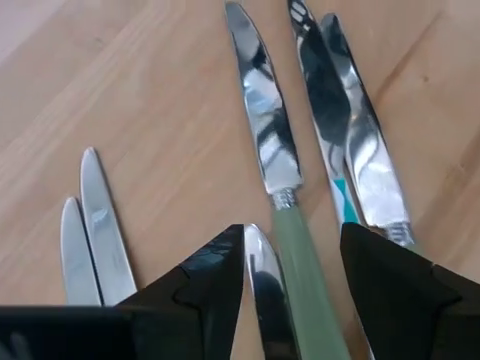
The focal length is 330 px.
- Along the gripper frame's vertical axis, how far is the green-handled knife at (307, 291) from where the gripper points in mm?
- down 29 mm
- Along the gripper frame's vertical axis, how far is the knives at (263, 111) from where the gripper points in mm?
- up 34 mm
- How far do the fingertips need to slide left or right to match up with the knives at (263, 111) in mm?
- left 9 mm
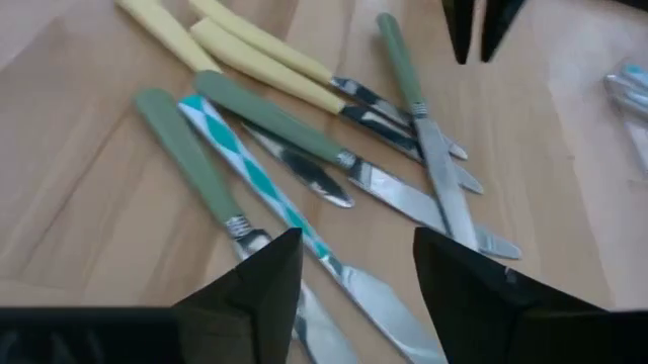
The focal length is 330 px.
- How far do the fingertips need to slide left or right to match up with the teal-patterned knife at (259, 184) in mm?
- left 47 mm
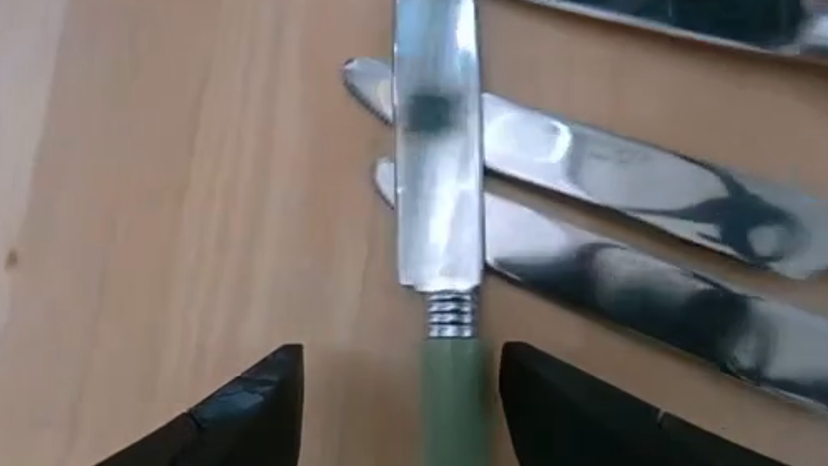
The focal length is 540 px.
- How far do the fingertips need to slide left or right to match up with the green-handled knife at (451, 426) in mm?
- right 10 mm
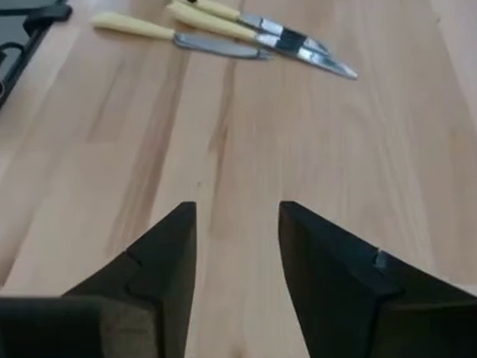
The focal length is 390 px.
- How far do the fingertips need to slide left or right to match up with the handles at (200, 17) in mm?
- left 9 mm
